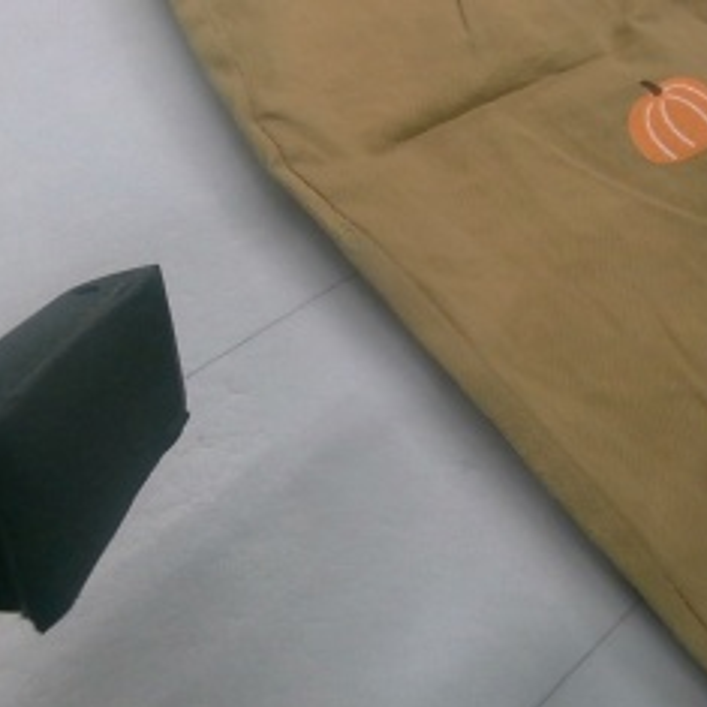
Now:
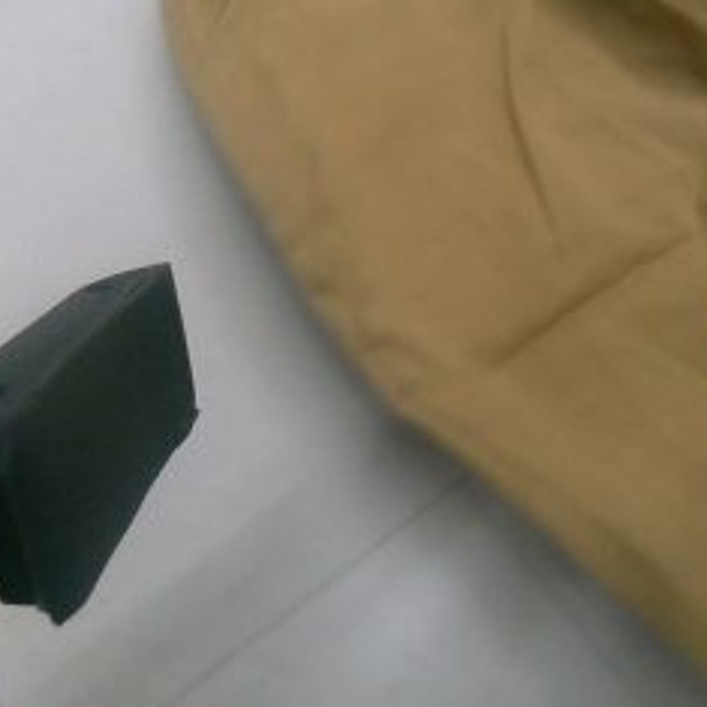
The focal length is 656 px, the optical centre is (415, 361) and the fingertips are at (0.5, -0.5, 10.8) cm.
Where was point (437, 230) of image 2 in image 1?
[353, 31]
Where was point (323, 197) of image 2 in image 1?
out of view
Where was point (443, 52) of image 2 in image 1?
out of view
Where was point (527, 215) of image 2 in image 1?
[445, 18]
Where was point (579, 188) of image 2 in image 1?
[494, 6]
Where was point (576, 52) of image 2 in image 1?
out of view
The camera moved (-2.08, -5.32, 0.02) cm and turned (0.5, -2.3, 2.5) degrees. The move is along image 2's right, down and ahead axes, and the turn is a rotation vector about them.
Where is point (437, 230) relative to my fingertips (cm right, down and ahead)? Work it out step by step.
Same point in image 1: (353, 31)
Lens distortion: small
Without the rotation = (353, 31) rotated by (-0.5, 2.3, -2.5) degrees = (366, 42)
Shift in y = 42 - 230 = -188 px
Pixels from centre = 42 - 361 = -319 px
Depth = (focal length × move down - pixels from centre × move ahead) / shift = (656 × (-5.32) - (-319) × 0.02) / (-188) = (-3489.92 - (-6.38)) / (-188) = -3483.54 / (-188) = 18.5 cm
Right of the camera = (x - centre x) × depth / focal length = (437 - 415) × 18.5 / 656 = 0.6 cm
Down from the camera = (y - centre y) × depth / focal length = (230 - 361) × 18.5 / 656 = -3.7 cm
Offset = (right, down, depth) - fingertips = (0.6, -3.7, 18.5) - (0.5, -0.5, 10.8) = (0.1, -3.2, 7.7) cm
Between the fingers? no
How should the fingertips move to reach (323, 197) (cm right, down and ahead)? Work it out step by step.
Same point in image 1: out of view, so can't triangulate
Depth by eye ≈ 18.4 cm
Right of the camera = (x - centre x) × depth / focal length = (323 - 415) × 18.4 / 656 = -2.6 cm
Down from the camera = (y - centre y) × depth / focal length = (197 - 361) × 18.4 / 656 = -4.6 cm
Offset = (right, down, depth) - fingertips = (-2.6, -4.6, 18.4) - (0.5, -0.5, 10.8) = (-3.1, -4.1, 7.6) cm
Between the fingers? no
